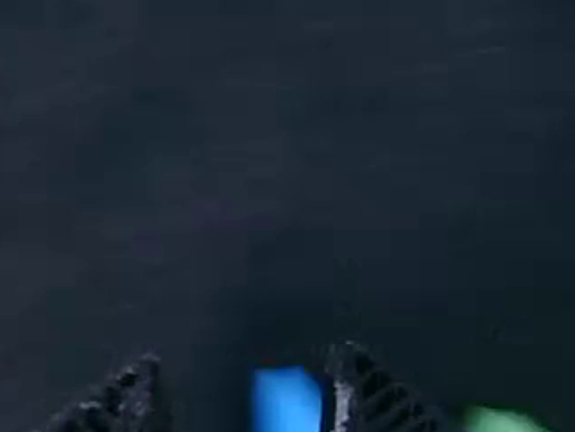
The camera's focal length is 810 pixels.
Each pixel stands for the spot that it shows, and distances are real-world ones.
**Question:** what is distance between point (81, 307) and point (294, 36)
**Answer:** Measured point to point, point (81, 307) and point (294, 36) are 6.2 centimetres apart.

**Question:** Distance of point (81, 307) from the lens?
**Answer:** From where the picture was taken, point (81, 307) is about 14.3 centimetres away.

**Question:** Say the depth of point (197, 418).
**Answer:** Measured from the camera, point (197, 418) is 14.3 centimetres away.

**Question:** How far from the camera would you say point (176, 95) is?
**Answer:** Point (176, 95) sits 14.8 centimetres from the camera.

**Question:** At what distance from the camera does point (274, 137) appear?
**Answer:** The z-distance from the camera to point (274, 137) is 14.9 centimetres.

